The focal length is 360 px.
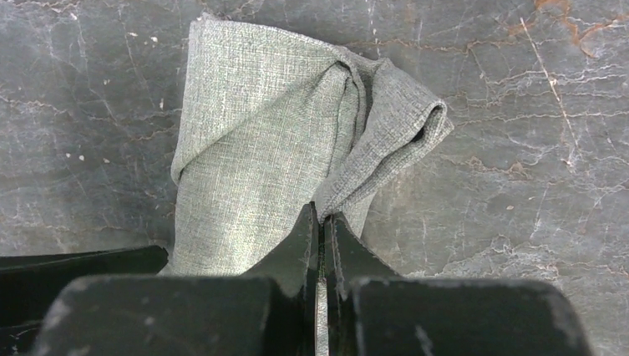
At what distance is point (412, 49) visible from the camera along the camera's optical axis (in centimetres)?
17.6

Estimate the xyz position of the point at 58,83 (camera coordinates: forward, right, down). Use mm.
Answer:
(190, -133, -49)

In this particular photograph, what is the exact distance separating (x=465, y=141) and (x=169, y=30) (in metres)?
0.161

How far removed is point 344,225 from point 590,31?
16.2 centimetres

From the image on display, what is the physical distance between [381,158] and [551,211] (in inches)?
4.81

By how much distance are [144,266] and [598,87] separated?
0.829ft

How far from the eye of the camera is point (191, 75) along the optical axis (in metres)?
0.173

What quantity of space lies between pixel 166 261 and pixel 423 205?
0.146m

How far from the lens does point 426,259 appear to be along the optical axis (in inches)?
8.11

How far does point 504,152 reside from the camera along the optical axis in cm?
18.7

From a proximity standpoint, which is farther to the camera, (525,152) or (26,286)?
(525,152)

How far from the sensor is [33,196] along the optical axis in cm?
20.8

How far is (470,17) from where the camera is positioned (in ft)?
0.560

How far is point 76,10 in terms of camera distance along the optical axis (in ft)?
0.591

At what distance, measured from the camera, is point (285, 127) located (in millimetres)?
181

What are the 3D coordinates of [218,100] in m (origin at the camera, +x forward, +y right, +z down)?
(0.172, -0.045, -0.037)

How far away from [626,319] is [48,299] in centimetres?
30.8

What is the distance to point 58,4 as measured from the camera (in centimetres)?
18.0

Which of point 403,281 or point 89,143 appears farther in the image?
point 89,143

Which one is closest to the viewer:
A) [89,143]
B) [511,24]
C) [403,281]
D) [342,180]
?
[403,281]

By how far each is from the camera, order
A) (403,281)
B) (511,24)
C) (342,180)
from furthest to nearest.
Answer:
(511,24)
(342,180)
(403,281)

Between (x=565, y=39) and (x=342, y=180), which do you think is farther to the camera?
(x=565, y=39)

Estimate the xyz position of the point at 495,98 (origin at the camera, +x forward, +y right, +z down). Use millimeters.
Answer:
(180, 93, -41)
